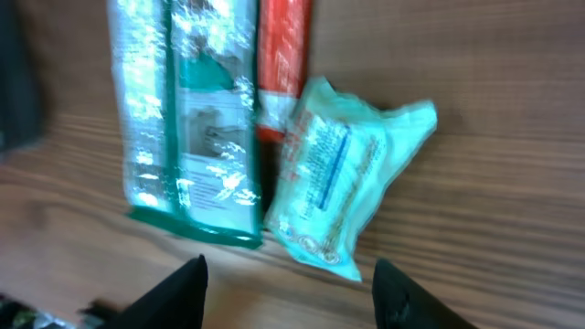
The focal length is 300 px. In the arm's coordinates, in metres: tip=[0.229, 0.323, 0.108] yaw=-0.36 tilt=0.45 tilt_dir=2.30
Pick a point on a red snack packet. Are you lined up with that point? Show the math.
Red snack packet: pixel (285, 18)
Spot straight below the gripper: (343, 200)
Gap right in the picture ≈ -0.047 m
Gap up in the picture ≈ 0.101 m
Picture right, in the arm's axes = (cos(yaw), sin(yaw)) = (cos(-0.36), sin(-0.36)) = (0.936, -0.352)
Picture up, in the arm's axes = (-sin(yaw), cos(yaw)) = (0.352, 0.936)
Move = gap right × picture right + gap up × picture up = -0.047 × (0.936, -0.352) + 0.101 × (0.352, 0.936) = (-0.008, 0.111) m
Goal = tip + move = (0.229, 0.323) + (-0.008, 0.111) = (0.221, 0.434) m
Length of the move = √((-0.008)² + 0.111²) = 0.111 m
Lined up (within 0.02 m)? 0.111 ≥ 0.02, so no
